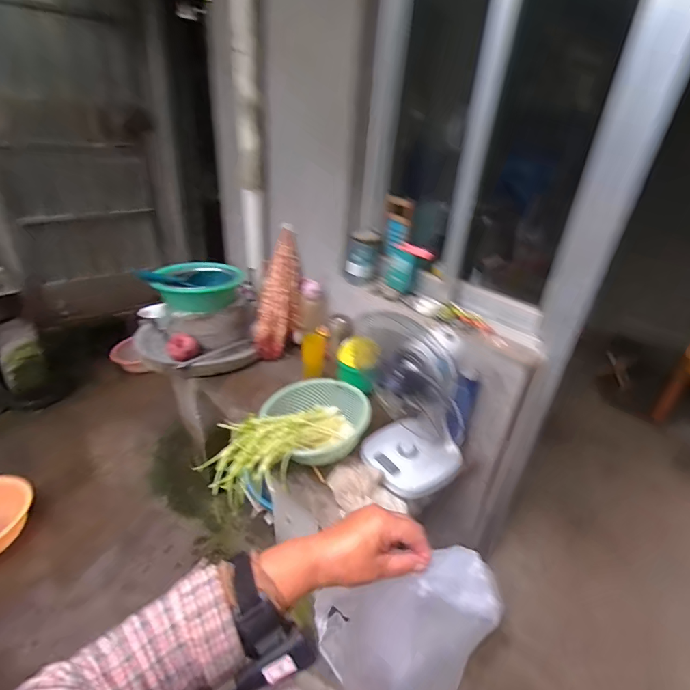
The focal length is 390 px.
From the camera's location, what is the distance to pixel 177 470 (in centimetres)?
183.4

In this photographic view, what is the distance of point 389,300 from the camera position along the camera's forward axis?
1.347m

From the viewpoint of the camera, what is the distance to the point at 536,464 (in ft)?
6.647

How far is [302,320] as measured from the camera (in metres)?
1.596

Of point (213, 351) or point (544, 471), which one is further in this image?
point (544, 471)

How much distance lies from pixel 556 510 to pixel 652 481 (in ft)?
2.464

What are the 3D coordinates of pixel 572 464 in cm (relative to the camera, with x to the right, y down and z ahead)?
(122.7, 64.6, 212.5)

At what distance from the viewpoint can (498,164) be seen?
3.583 feet

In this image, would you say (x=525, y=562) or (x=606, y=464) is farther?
(x=606, y=464)

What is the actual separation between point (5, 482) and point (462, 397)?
1.803m

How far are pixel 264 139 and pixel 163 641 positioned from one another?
167.4cm

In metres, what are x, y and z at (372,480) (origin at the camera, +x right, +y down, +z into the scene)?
(0.069, 0.336, 0.979)

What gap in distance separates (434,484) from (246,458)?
1.563 feet

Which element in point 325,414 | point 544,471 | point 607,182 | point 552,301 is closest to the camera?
point 607,182

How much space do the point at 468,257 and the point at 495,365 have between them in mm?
354

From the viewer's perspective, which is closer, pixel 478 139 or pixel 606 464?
pixel 478 139

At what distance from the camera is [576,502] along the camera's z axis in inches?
73.26

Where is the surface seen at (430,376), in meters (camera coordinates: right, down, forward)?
(0.194, 0.072, 0.899)

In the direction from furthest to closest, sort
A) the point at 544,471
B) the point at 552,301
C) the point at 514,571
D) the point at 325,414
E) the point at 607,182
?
the point at 544,471
the point at 514,571
the point at 325,414
the point at 552,301
the point at 607,182

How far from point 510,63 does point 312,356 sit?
996 mm

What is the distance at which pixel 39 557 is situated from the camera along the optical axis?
149.2 cm

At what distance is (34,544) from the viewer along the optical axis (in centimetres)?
152.5

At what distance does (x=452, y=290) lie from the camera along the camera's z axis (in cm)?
124.6
